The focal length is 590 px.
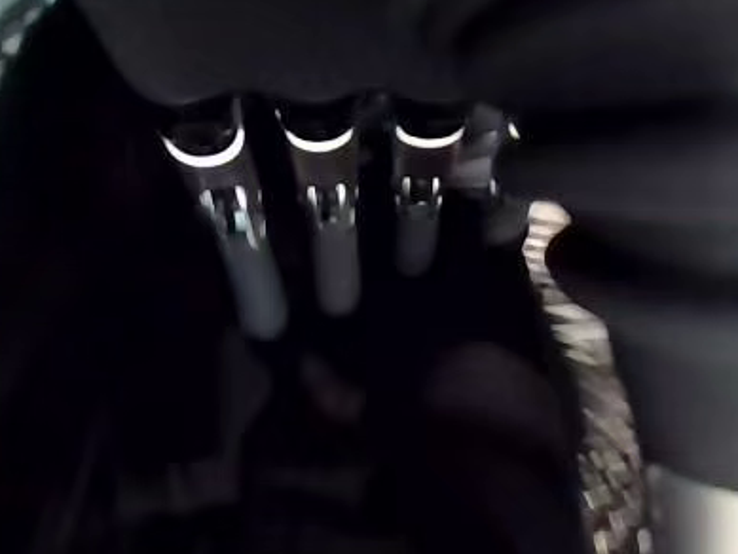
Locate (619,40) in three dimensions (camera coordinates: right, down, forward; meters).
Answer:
(0.020, -0.019, 0.050)

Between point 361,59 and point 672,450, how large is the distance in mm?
59

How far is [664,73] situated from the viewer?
0.049 m

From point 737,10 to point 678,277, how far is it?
24 millimetres

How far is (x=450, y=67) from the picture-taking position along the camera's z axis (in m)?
0.067

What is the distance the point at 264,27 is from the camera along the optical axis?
0.233 feet

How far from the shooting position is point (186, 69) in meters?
0.071

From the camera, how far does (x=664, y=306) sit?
5.8 centimetres

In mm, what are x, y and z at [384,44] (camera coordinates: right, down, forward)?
(2, -26, 70)

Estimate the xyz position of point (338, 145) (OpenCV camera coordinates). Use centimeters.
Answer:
(-0.5, -2.4, 11.1)

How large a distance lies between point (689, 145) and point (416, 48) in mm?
32

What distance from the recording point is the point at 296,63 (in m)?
0.075

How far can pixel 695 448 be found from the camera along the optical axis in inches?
2.57

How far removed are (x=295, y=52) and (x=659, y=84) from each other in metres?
0.041

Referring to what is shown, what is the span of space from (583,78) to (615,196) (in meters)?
0.011

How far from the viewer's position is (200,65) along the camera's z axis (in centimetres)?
7.2

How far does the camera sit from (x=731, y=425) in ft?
0.203
